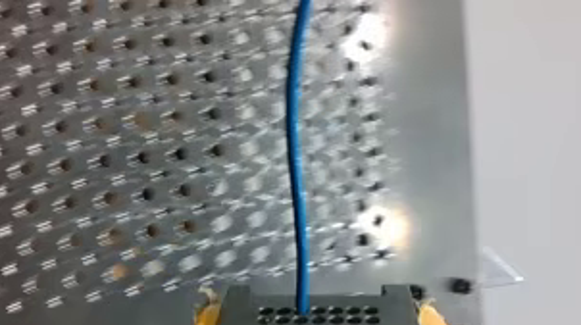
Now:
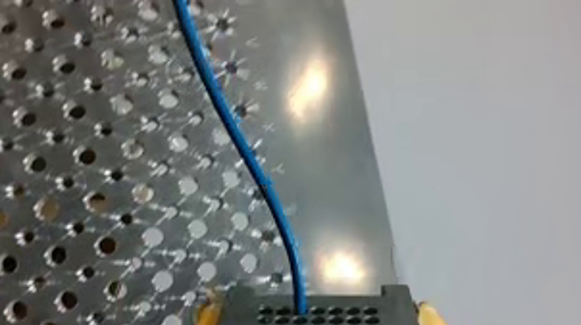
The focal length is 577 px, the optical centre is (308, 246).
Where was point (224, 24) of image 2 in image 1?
out of view
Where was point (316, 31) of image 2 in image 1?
out of view
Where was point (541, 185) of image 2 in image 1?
out of view
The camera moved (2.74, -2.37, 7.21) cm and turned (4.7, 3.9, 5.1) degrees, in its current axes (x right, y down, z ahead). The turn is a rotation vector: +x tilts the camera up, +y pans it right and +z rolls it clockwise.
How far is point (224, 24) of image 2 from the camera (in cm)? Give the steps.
Same point in image 1: out of view, so can't triangulate
Estimated depth ~ 26.8 cm
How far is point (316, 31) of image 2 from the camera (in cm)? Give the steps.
Same point in image 1: out of view, so can't triangulate
Estimated depth ~ 27.8 cm
